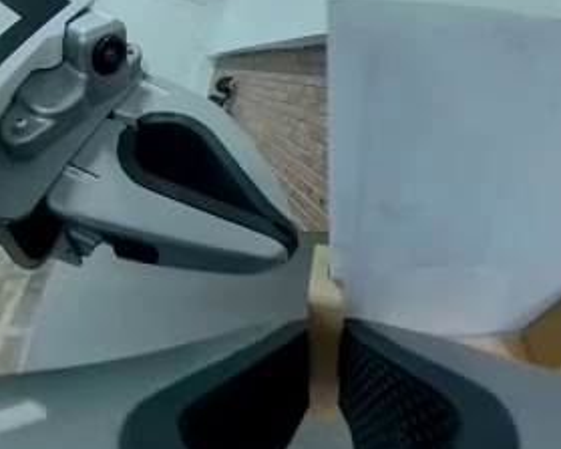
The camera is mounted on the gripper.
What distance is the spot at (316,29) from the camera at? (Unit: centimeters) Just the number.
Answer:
110.1
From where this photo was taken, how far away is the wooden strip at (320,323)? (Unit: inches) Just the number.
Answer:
4.2
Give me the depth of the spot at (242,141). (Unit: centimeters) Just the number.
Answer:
15.6
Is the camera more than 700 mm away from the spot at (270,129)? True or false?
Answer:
true
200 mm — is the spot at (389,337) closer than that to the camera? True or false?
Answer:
true
